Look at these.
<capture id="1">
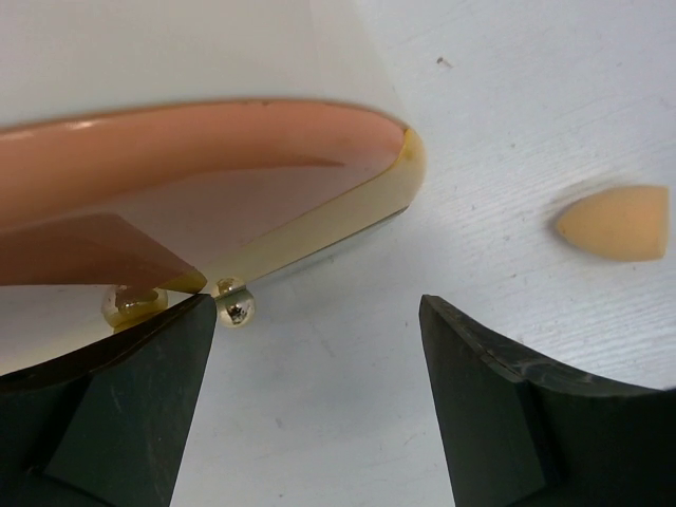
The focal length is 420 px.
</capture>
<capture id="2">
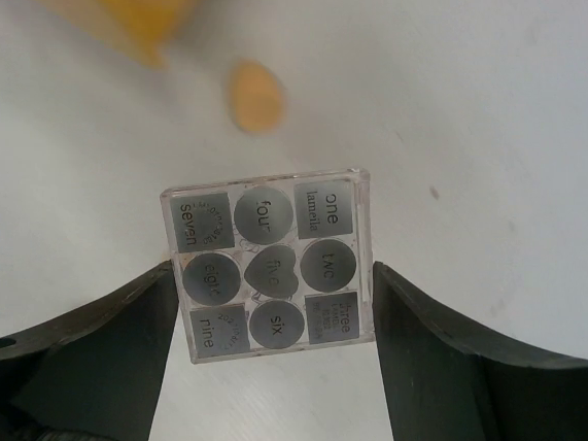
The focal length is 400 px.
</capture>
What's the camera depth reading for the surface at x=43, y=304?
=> 0.325 meters
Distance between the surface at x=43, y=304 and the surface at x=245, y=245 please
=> 0.272 meters
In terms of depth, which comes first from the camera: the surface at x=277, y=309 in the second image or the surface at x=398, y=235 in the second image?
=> the surface at x=277, y=309 in the second image
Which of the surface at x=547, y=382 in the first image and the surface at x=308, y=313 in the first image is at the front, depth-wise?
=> the surface at x=547, y=382 in the first image
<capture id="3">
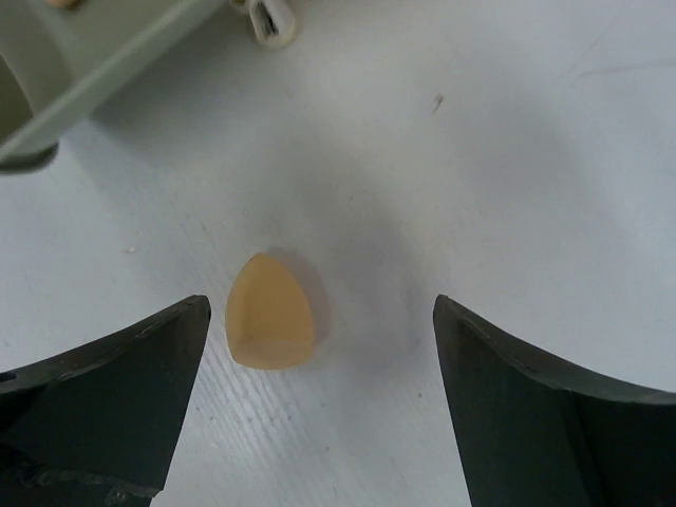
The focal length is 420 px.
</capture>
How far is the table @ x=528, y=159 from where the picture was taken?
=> 0.210 meters
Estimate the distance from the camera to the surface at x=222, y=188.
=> 0.217 meters
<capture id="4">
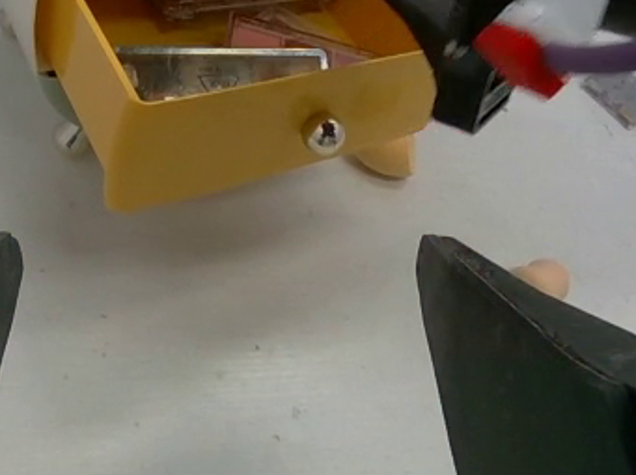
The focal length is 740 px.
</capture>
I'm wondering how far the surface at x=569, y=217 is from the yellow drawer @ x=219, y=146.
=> 0.374 meters
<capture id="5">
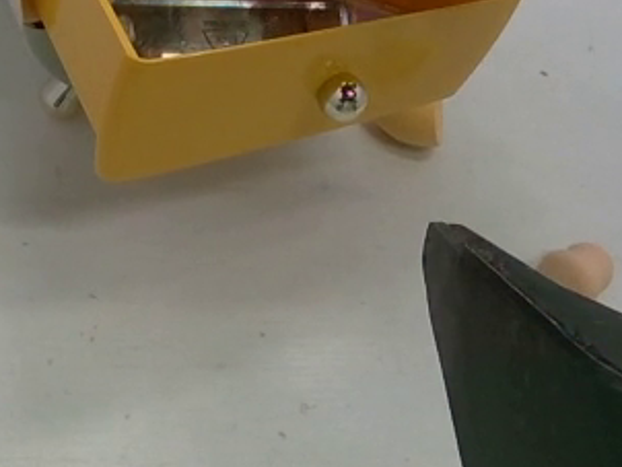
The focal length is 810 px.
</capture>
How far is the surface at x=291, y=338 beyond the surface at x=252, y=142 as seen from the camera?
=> 0.076 meters
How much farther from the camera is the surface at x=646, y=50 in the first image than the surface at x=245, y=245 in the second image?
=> 0.094 meters
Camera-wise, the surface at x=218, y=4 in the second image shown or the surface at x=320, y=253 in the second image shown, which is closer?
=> the surface at x=320, y=253 in the second image shown
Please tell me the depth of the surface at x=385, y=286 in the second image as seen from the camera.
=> 0.126 meters
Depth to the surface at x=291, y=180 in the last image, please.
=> 0.519 meters
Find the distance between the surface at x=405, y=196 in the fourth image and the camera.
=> 0.575 meters
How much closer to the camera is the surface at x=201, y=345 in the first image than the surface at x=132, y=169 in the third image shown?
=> 0.081 meters
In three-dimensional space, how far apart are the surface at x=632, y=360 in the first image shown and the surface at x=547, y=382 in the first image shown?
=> 0.219 meters
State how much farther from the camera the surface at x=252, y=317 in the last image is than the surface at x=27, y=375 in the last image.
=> 0.062 meters
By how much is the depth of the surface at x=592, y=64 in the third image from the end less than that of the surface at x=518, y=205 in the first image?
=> 0.039 meters
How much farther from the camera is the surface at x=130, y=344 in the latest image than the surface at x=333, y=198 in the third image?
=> 0.209 meters
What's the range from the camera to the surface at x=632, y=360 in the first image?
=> 0.238 meters
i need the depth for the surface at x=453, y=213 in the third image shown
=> 0.211 meters
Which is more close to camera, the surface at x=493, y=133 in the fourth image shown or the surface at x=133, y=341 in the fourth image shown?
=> the surface at x=133, y=341 in the fourth image shown
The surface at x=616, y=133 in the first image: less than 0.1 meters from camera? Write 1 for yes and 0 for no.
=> 0
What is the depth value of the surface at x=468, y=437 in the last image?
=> 0.129 meters
